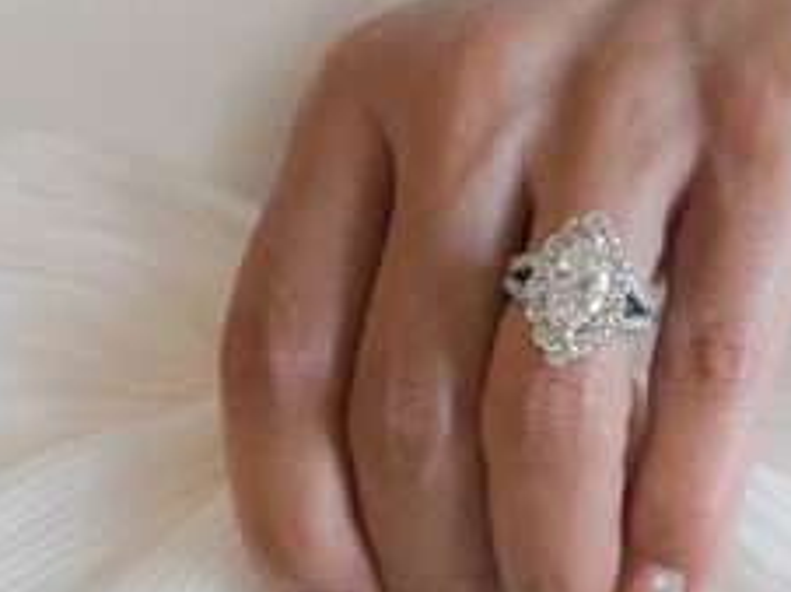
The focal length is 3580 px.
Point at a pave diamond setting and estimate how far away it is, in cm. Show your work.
Location: (579, 288)
Endpoints: (561, 225), (593, 345)
Span in pixels = √((593 − 561)² + (345 − 225)²) = 124 px
True span ≈ 1.7 cm
Distance from the camera = focal length × true span ÷ span in pixels = 3580 × 1.7 ÷ 124 = 49.1 cm
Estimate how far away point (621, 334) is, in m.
0.501
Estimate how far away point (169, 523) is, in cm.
51.7
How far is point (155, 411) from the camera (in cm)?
53.3
